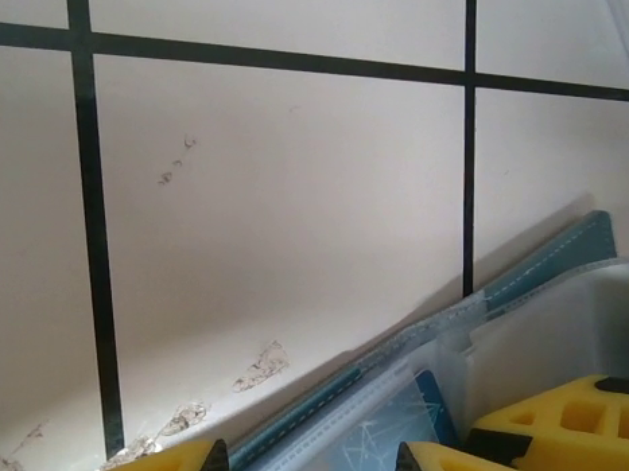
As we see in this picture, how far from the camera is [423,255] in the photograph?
0.146 m

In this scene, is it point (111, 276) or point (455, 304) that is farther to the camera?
point (455, 304)

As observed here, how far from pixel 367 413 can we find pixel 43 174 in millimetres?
87

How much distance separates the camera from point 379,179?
5.41 inches

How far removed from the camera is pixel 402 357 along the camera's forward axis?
5.27 inches

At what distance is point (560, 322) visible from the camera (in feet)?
0.537

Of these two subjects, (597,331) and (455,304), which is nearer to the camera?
(455,304)

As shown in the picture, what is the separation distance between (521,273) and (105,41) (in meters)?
0.126

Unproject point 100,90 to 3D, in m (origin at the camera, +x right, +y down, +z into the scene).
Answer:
(-0.042, -0.028, 0.105)

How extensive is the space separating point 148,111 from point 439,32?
80mm

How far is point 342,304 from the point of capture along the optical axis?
5.28 inches

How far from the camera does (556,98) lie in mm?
168

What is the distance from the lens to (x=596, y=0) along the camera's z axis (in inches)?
6.84

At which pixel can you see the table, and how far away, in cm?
(280,189), 12.4 cm

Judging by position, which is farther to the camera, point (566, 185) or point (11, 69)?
point (566, 185)

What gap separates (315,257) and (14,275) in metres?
0.065

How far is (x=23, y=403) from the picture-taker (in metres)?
0.100

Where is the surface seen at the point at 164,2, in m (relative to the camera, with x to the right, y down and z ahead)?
(-0.030, -0.047, 0.110)
